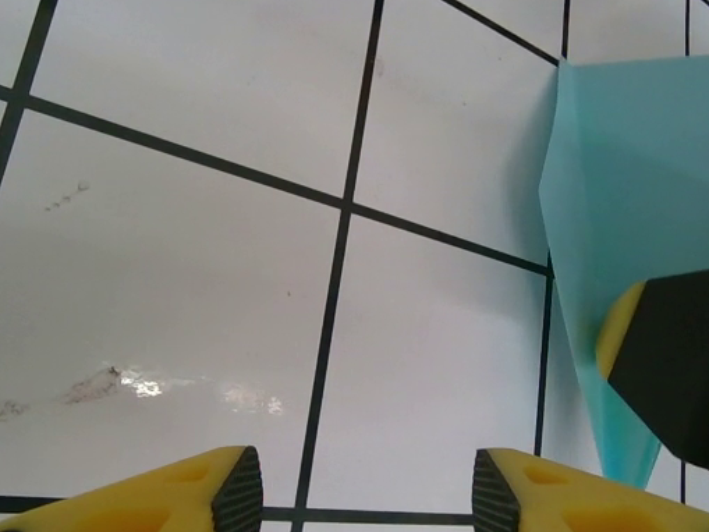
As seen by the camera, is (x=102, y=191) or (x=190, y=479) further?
(x=102, y=191)

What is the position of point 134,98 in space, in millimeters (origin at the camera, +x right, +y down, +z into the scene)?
(-64, -49, 160)

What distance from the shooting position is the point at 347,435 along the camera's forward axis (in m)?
0.178

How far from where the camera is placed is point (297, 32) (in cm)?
18.9

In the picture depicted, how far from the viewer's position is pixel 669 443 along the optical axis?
0.498 ft

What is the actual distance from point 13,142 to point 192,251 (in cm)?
5.3

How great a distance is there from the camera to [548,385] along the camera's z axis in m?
0.225

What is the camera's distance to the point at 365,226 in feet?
0.631

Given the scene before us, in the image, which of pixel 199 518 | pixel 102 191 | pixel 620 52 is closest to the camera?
pixel 199 518

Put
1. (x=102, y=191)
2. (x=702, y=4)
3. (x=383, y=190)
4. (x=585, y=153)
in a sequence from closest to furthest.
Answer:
(x=102, y=191) → (x=383, y=190) → (x=585, y=153) → (x=702, y=4)

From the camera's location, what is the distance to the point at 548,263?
0.235 m

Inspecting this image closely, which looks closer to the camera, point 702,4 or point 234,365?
point 234,365

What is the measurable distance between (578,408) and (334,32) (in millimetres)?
181

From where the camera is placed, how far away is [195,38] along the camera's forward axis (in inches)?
6.74

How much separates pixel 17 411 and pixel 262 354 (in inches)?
2.56

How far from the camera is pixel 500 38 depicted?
0.239 meters

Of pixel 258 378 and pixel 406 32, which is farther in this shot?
pixel 406 32

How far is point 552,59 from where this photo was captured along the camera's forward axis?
0.833 ft

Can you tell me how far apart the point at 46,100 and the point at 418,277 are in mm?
128

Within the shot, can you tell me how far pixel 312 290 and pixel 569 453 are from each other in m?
0.133

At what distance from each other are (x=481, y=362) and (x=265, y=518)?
3.80 inches

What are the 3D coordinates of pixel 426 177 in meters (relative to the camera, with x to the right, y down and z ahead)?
(0.027, -0.033, 0.209)

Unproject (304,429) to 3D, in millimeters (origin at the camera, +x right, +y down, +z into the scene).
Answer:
(-16, 51, 171)
